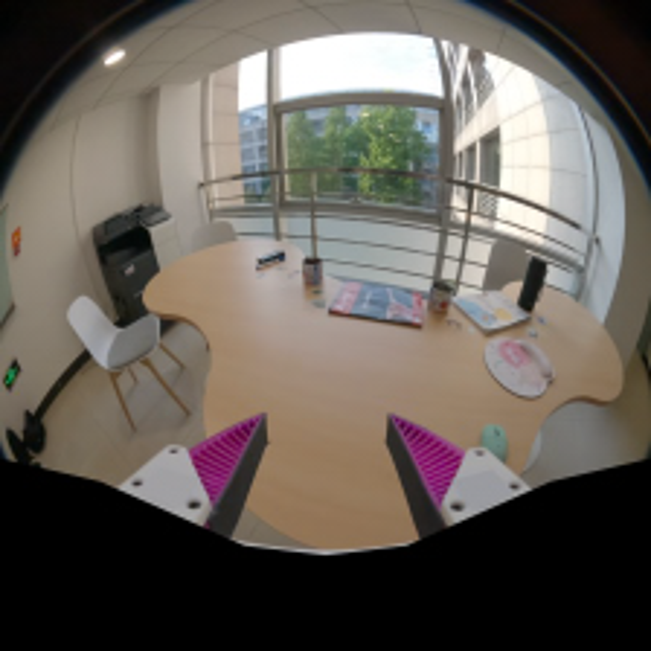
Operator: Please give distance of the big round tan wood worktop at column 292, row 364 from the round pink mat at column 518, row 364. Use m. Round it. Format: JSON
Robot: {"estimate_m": 0.60}
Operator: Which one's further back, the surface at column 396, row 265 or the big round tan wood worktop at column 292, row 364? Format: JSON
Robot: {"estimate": "surface at column 396, row 265"}
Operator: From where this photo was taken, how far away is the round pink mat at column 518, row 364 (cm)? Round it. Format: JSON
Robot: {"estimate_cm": 53}
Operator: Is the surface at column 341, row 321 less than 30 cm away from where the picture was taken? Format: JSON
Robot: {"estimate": false}
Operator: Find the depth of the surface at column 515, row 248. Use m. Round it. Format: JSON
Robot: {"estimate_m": 1.25}
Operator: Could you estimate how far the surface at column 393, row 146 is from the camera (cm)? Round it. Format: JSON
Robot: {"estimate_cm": 158}
